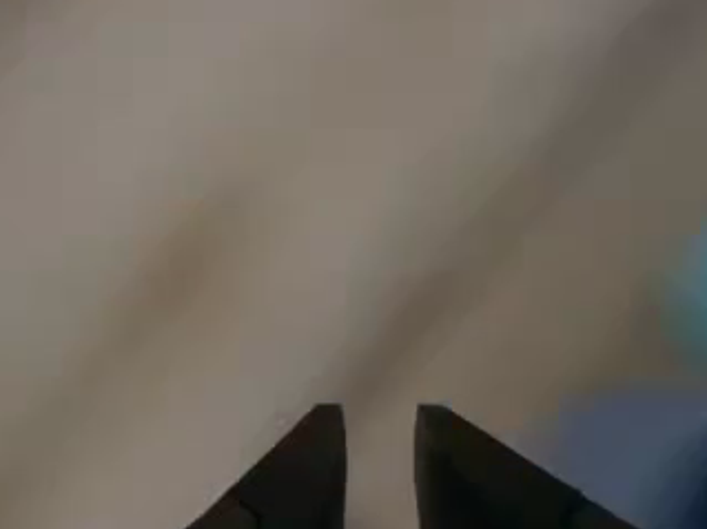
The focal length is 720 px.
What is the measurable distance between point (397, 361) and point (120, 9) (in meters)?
0.20

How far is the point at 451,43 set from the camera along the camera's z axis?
1.195ft

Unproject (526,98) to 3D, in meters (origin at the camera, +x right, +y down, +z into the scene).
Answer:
(0.086, -0.083, 0.374)

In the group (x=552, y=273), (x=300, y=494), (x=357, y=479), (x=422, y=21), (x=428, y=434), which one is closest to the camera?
(x=300, y=494)

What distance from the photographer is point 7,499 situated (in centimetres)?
30.2

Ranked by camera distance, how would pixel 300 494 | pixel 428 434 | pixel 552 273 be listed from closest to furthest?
pixel 300 494 → pixel 428 434 → pixel 552 273

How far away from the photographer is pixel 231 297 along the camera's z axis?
0.33 m

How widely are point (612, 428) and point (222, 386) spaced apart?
18.3cm

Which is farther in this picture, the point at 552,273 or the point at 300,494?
the point at 552,273

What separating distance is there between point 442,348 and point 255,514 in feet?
0.82

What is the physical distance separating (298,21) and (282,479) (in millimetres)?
302

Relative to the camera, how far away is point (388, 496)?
303 mm

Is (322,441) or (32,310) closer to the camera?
(322,441)

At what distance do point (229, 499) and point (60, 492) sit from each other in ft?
0.90

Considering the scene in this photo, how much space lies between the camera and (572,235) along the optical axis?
13.09 inches

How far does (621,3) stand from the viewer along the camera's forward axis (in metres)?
0.39

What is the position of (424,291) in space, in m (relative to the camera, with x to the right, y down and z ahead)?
(0.030, 0.012, 0.312)

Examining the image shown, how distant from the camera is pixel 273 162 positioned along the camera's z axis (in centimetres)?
33.9

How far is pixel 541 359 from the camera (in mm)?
327

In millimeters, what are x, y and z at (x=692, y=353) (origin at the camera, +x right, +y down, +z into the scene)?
(163, 43, 351)

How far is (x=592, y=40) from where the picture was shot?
384mm

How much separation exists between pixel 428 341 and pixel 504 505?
0.24 meters

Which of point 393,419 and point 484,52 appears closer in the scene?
point 393,419
